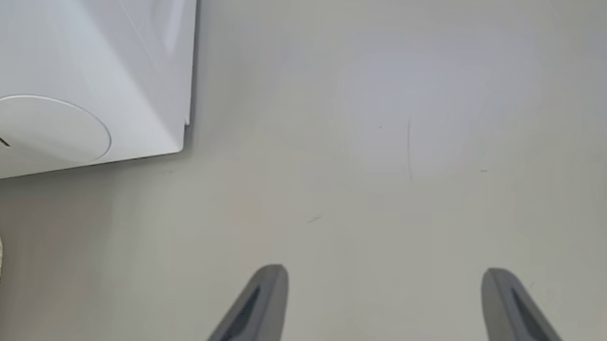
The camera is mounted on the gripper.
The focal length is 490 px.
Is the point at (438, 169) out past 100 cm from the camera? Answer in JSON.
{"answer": false}
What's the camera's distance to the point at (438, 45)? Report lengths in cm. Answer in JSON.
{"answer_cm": 55.3}
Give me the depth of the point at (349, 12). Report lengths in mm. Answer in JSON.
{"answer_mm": 606}
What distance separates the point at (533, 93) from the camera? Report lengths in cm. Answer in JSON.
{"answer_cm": 49.5}
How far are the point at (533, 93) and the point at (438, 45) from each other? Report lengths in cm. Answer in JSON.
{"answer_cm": 12.1}
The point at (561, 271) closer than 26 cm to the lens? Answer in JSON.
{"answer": false}
